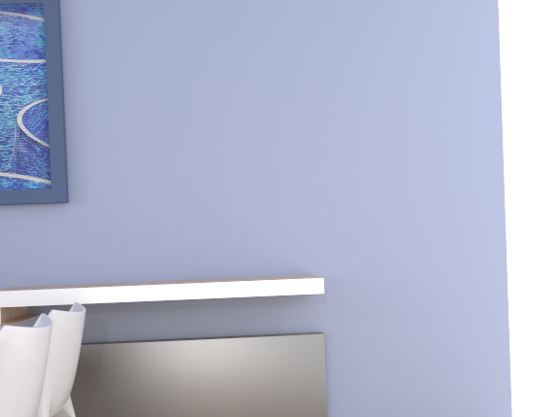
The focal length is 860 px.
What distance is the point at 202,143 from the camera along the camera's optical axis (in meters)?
3.80

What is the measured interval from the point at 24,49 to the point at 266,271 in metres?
1.39

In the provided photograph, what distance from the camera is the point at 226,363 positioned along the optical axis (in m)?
3.68

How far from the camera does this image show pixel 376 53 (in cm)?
387

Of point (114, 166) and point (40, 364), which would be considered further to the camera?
point (114, 166)

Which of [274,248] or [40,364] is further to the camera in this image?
[274,248]

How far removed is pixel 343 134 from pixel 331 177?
0.20m

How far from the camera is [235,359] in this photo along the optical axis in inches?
145

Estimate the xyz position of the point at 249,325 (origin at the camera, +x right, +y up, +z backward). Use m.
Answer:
(-0.12, -0.51, -3.77)

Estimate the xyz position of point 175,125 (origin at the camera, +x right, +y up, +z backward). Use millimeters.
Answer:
(-448, 358, -3797)

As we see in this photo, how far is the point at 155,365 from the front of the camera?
3.66 m

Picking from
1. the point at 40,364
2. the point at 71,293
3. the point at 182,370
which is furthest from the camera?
the point at 182,370

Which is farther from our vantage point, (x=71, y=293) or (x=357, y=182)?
(x=357, y=182)

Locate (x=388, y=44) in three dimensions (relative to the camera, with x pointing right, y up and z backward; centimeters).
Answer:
(49, 73, -387)

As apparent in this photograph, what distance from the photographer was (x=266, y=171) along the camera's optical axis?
3.81 metres

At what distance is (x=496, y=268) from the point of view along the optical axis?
12.6 ft

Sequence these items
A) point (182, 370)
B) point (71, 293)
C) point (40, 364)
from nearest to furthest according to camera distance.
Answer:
point (40, 364), point (71, 293), point (182, 370)

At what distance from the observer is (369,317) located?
12.5 feet

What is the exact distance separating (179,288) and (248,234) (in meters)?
0.58

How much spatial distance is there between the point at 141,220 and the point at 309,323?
2.84 feet

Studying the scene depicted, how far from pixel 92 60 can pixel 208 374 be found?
4.74ft

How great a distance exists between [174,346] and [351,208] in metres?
0.99

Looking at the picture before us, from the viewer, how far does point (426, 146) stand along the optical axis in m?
3.86
